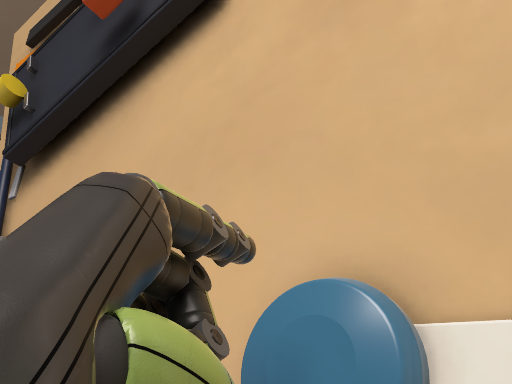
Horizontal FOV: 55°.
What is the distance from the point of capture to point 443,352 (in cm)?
23.0

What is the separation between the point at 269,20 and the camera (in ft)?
1.49

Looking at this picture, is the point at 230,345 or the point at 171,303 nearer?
the point at 171,303

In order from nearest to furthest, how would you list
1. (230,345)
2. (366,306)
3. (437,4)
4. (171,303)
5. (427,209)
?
(171,303) < (366,306) < (427,209) < (230,345) < (437,4)

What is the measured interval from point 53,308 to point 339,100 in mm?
299

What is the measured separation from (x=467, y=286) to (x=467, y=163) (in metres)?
0.07

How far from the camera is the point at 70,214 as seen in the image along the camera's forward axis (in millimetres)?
111

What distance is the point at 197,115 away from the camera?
0.45 m

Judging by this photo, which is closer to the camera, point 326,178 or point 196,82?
point 326,178

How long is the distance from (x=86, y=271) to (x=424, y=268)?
0.679ft

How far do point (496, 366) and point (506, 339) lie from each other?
0.042 feet

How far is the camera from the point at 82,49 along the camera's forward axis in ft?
1.95

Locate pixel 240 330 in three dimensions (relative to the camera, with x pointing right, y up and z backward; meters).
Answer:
(-0.010, -0.089, -0.313)

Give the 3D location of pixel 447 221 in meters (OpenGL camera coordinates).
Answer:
(0.104, -0.016, -0.265)

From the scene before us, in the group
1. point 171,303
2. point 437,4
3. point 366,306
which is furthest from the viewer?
point 437,4

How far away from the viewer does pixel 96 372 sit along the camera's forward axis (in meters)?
0.09

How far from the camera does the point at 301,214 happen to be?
0.33 m

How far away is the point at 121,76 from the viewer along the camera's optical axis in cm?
58.5

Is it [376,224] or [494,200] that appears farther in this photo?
[376,224]

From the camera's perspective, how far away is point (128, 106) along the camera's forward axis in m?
0.54

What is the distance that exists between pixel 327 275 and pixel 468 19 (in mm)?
191

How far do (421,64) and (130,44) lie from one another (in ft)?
1.08

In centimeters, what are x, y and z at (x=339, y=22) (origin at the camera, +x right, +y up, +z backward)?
(6.7, 13.7, -39.3)
